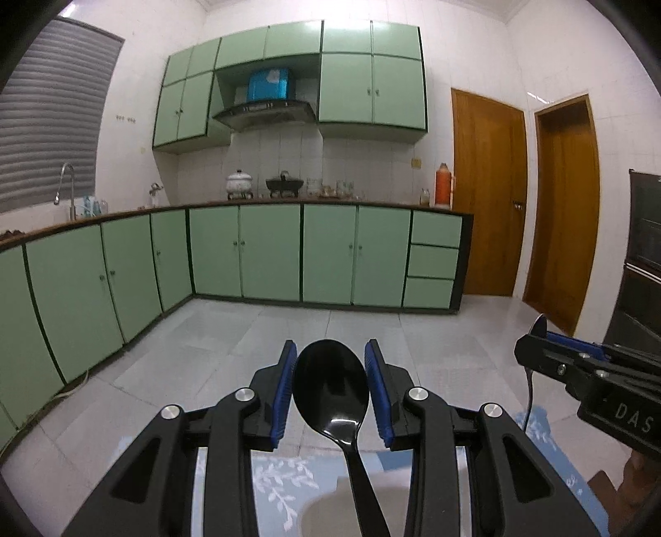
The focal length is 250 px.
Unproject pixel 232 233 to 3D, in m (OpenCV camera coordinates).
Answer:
(-0.705, -0.346, 1.720)

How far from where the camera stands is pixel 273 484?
191mm

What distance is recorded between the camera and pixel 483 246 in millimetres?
2091

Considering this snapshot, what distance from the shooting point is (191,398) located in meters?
0.881

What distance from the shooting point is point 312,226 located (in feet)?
5.446

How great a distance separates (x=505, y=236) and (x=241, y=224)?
237.2cm

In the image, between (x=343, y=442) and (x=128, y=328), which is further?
(x=128, y=328)

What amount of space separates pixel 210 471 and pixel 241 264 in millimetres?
1859

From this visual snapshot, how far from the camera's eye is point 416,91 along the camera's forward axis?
53.52 inches

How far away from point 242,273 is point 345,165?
122.9cm

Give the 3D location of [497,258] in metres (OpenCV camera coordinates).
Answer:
(1.660, -0.223, 2.108)

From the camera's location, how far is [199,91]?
4.768ft

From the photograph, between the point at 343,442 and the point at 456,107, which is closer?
the point at 343,442

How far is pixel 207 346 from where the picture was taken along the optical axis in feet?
4.177

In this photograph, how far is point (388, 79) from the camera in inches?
53.13

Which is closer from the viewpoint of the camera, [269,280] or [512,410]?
[512,410]

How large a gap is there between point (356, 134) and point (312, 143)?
411mm
